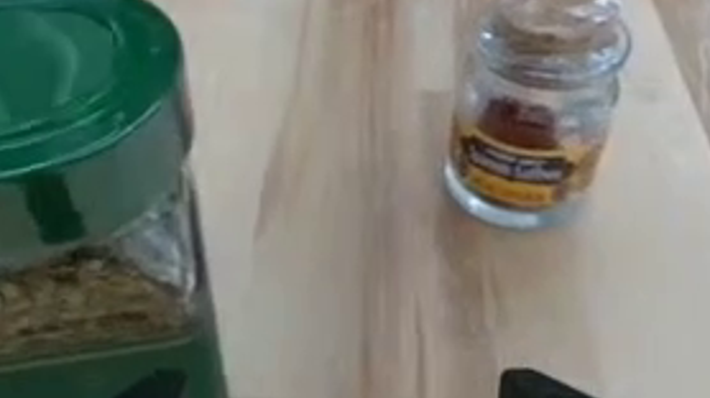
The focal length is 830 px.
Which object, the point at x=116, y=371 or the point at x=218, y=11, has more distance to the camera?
It would be the point at x=218, y=11.
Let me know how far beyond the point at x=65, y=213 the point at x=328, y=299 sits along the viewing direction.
Estimated 122 mm.
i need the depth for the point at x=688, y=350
The point at x=688, y=350 sits about 208 mm away.
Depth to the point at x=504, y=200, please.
I'd say 233 mm.
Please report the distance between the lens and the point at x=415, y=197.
The camera is 247 mm from the point at x=415, y=197.
